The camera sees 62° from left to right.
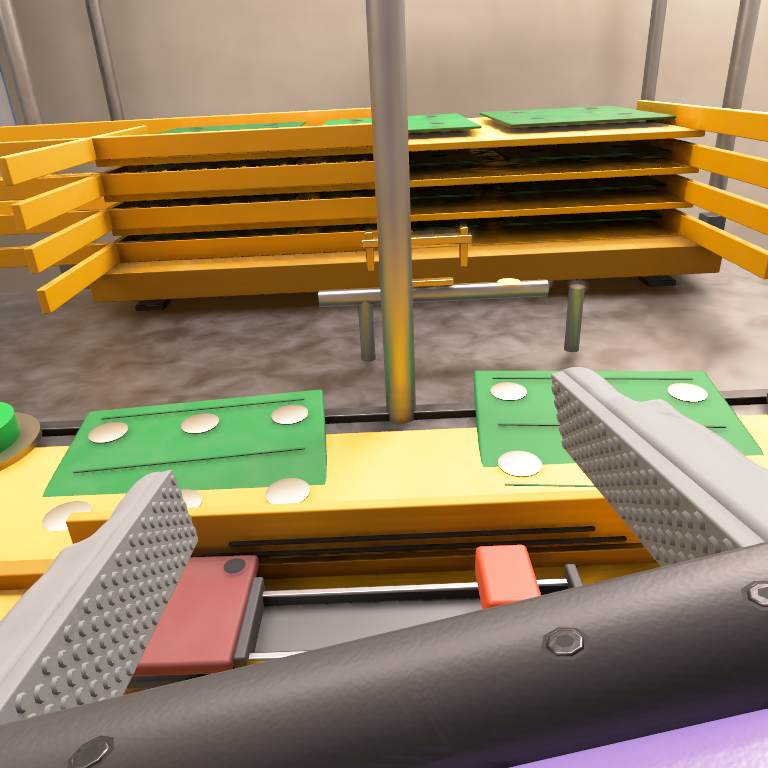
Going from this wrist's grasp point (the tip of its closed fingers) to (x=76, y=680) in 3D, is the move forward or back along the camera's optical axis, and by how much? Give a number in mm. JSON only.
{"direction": "back", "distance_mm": 70}

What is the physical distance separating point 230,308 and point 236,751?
1115 mm

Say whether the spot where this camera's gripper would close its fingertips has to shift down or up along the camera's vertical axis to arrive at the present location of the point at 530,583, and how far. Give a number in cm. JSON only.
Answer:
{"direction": "down", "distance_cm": 10.4}

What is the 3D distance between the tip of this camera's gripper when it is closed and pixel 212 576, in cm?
32.0

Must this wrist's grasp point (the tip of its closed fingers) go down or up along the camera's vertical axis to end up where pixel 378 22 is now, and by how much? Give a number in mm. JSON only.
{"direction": "up", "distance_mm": 339}

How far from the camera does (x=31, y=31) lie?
247.1 cm

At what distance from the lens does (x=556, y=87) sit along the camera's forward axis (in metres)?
2.57

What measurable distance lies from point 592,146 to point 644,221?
0.18 meters

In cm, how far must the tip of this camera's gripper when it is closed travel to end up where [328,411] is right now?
56.5

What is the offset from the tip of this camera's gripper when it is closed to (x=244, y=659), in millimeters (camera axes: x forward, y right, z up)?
(209, -82, -149)

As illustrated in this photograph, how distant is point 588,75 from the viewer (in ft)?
8.39

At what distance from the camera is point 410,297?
674 millimetres

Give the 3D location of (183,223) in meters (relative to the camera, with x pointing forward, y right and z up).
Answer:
(1.105, -0.349, 0.280)

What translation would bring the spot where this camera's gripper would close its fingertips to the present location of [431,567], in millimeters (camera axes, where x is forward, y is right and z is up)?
(310, 41, -121)

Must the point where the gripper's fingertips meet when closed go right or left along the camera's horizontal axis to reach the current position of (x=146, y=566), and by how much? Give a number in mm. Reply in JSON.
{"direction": "left", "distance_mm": 53}

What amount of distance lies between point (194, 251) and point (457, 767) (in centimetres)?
115.7

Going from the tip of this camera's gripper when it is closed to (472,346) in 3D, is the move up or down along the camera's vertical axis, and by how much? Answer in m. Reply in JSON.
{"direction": "up", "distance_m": 0.076}

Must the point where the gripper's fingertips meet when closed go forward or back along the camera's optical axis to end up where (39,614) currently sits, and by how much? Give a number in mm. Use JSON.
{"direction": "back", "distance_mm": 66}

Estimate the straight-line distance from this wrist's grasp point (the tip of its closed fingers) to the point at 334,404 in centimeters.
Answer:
60.1

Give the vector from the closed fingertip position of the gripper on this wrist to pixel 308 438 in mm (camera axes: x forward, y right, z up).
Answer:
(497, -77, -37)
